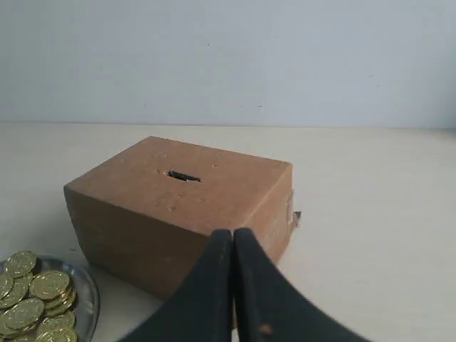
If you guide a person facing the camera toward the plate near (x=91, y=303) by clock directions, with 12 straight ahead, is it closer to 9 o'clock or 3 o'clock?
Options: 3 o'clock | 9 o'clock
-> 3 o'clock
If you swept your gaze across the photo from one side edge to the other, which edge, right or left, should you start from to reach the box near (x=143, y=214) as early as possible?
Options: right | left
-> left
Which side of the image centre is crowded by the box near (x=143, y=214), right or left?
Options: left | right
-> left
